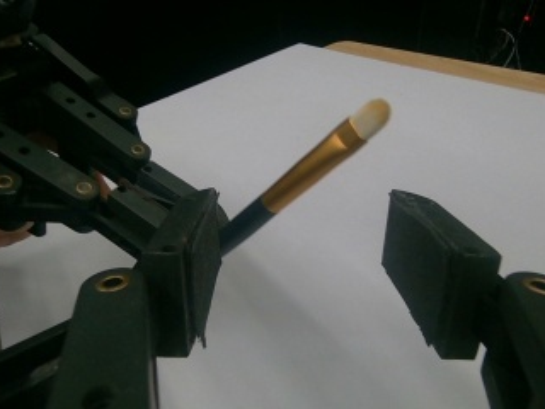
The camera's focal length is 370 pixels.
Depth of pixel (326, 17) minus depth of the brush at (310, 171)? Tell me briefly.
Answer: Relative to the brush at (310, 171), pixel (326, 17) is further back by 53.1 inches.
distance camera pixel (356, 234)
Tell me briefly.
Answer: From the viewpoint of this photo, pixel (356, 234) is 10.1 inches away.
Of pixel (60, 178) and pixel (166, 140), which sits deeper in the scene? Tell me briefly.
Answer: Of pixel (60, 178) and pixel (166, 140), the one farther from the camera is pixel (166, 140).
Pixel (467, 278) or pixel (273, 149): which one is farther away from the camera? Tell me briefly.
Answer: Given pixel (467, 278) and pixel (273, 149), the farther one from the lens is pixel (273, 149).
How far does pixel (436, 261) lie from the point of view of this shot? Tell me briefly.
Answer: Pixel (436, 261) has a depth from the camera of 3.0 inches.
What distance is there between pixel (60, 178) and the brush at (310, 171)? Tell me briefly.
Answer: Between pixel (60, 178) and the brush at (310, 171), the distance is 3.2 inches.
